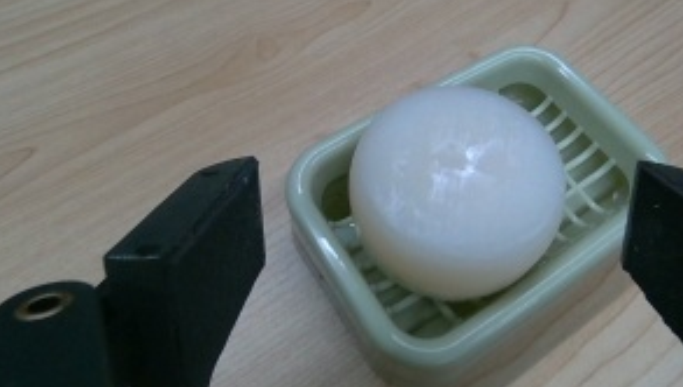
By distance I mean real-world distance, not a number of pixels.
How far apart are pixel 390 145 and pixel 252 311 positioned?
0.258 feet

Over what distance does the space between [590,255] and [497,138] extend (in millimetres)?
47

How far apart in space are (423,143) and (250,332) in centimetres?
8.8

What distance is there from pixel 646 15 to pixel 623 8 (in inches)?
0.48

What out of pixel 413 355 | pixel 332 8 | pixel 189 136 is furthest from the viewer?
pixel 332 8

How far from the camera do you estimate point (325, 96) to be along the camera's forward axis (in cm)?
22.5

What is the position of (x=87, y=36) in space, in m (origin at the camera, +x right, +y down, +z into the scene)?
(-0.119, -0.074, 0.246)

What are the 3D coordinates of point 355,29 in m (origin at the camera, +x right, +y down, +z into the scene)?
(0.007, -0.080, 0.243)

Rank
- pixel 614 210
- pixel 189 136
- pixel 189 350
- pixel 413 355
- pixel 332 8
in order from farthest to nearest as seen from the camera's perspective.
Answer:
pixel 332 8 > pixel 189 136 > pixel 614 210 > pixel 413 355 > pixel 189 350

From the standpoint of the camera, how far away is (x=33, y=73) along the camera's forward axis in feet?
0.78

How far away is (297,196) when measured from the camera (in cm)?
16.6

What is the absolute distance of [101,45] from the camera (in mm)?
243

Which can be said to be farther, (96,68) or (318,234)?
(96,68)

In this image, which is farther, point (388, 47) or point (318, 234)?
point (388, 47)

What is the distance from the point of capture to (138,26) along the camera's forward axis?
0.814 feet

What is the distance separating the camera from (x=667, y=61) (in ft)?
0.74

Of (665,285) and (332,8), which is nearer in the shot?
(665,285)

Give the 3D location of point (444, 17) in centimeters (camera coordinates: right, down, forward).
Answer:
(5.2, -8.8, 24.5)

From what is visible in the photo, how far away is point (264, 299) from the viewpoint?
185 mm

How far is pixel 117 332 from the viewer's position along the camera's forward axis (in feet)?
0.23

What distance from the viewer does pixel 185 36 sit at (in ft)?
0.80

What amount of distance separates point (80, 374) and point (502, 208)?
0.362ft

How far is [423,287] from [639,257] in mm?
71
